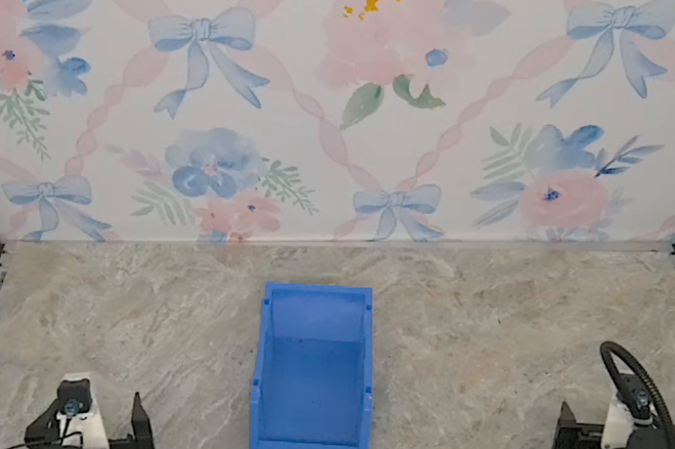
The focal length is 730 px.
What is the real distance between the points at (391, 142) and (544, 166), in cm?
25.2
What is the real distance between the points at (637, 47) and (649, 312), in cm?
39.6
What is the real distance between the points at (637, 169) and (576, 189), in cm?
9.2
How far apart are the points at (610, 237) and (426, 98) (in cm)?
44.2
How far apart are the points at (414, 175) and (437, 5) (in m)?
0.275
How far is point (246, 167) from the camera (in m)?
1.143
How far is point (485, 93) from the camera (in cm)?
104.7
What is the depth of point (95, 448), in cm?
80.8
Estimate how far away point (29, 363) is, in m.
1.077
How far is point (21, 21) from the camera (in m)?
0.959
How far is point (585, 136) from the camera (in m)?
1.101
